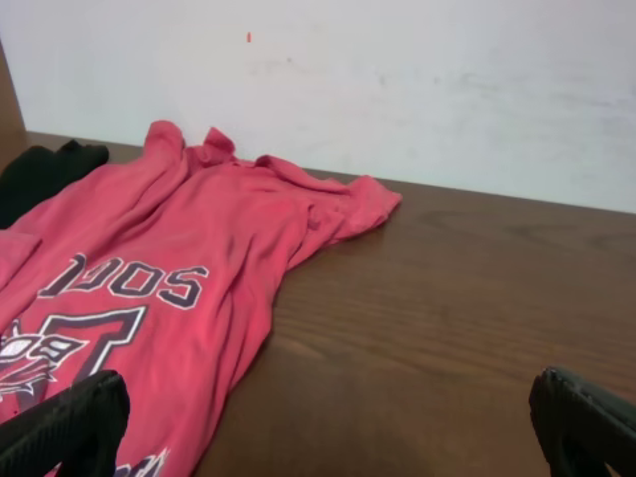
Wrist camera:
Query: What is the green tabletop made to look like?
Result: It's brown, and looks like wood.
Query: Compute the depth of the white wall at pixel <435, 80> in camera coordinates. A rough figure will do.
Result: about 547 millimetres
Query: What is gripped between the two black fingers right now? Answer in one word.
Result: Nothing
Query: How far is it from the white wall at pixel <435, 80> over to the surface at <119, 180>? A rough figure will do.
Result: about 399 millimetres
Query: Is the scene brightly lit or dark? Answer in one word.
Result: Bright
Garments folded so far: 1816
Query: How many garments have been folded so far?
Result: 1816 garments
